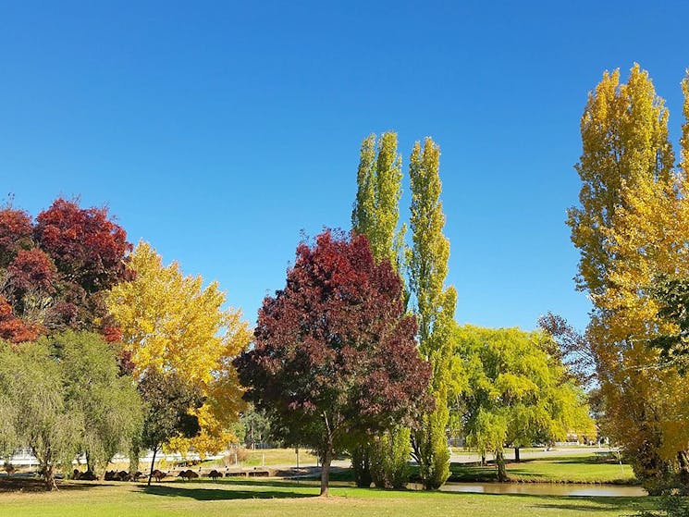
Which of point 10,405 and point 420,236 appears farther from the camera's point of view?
point 420,236

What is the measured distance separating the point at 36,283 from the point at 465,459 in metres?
52.3

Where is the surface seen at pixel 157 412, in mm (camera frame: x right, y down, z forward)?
(-10136, 8330, 31469)

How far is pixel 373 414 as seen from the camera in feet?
75.4

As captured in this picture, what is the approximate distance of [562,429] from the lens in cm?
4059

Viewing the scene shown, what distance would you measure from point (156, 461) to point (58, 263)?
28.2 m

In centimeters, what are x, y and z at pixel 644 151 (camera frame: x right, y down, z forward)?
(1314, -471, 2544)

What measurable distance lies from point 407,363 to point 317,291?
4704 mm

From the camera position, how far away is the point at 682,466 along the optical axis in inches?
862

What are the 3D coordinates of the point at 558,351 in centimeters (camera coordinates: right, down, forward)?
(839, 367, 2278)

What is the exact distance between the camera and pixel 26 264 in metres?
27.2

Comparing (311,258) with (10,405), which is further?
(311,258)

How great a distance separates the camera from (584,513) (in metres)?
17.2

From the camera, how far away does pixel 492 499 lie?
898 inches

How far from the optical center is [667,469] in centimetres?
2136

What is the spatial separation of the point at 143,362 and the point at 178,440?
18.2 feet

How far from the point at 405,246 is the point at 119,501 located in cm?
2086

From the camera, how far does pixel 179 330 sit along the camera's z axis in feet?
121

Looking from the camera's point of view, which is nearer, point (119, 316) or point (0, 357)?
point (0, 357)

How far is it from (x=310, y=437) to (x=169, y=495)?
6.32 metres

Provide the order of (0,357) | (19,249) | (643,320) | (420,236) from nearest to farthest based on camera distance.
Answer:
(643,320), (0,357), (19,249), (420,236)

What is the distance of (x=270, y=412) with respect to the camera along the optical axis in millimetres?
25828

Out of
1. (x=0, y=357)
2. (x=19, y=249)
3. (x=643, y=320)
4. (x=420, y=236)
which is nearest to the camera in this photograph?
(x=643, y=320)
